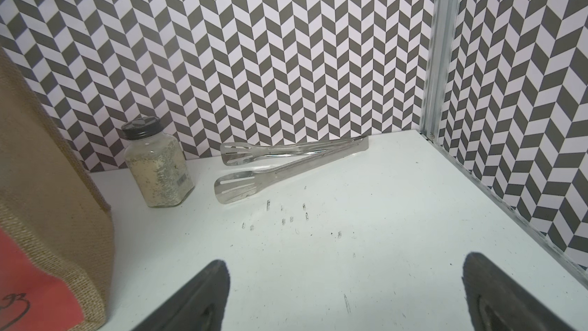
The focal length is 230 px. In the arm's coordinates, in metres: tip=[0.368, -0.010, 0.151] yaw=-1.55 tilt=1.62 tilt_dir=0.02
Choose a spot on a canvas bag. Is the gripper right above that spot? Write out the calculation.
Canvas bag: at (54, 308)
Going straight down, the gripper lands: below the image
Offset right in the image ≈ -0.222 m
Offset up in the image ≈ 0.053 m
Image right, in the arm's axes = (cos(yaw), sin(yaw)) = (cos(-1.55), sin(-1.55)) = (0.021, -1.000)
Image up, in the arm's axes = (-sin(yaw), cos(yaw)) = (1.000, 0.021)
Move = offset right × image right + offset up × image up = -0.222 × (0.021, -1.000) + 0.053 × (1.000, 0.021) = (0.048, 0.223) m
New position = tip + move = (0.368, -0.010) + (0.048, 0.223) = (0.416, 0.213) m
Length of the move = √(0.048² + 0.223²) = 0.228 m
Lined up (within 0.02 m)? 0.228 ≥ 0.02, so no
